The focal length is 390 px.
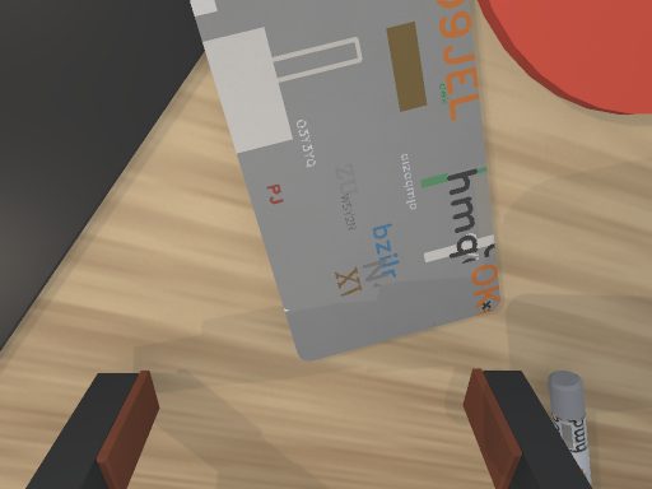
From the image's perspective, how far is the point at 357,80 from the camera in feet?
0.27

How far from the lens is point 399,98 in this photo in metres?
0.08

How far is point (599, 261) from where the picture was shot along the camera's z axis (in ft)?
0.35

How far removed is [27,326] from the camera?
93 mm

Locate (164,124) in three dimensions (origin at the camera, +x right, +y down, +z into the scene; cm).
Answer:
(-3.4, -2.5, 8.4)

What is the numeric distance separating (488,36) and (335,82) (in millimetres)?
35

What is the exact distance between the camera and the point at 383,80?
8.3cm

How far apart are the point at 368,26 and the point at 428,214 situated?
0.04m

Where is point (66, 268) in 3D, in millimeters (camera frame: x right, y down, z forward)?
(-59, 5, 90)

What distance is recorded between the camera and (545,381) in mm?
116

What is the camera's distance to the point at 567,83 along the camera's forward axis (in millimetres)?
87

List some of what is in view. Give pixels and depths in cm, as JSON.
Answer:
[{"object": "card", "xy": [359, 161], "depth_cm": 8.7}]

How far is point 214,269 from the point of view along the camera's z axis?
0.309 ft

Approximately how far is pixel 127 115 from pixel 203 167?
1.7 cm

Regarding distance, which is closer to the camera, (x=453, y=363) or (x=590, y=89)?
(x=590, y=89)

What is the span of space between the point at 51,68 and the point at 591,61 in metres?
0.11

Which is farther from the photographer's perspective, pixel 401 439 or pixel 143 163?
pixel 401 439
